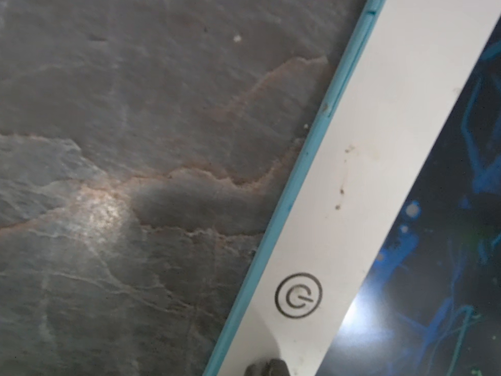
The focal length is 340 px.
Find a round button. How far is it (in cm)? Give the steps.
Position in the image: (298, 293)
Edges: (281, 312), (316, 277)
Span in the image = √((316 − 281)² + (312 − 277)²) = 49 px
Real span ≈ 1.3 cm
Distance = focal length × real span ÷ span in the image = 340 × 1.3 ÷ 49 = 9.0 cm
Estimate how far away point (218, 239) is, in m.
0.090
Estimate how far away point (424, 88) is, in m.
0.085
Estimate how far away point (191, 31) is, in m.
0.078
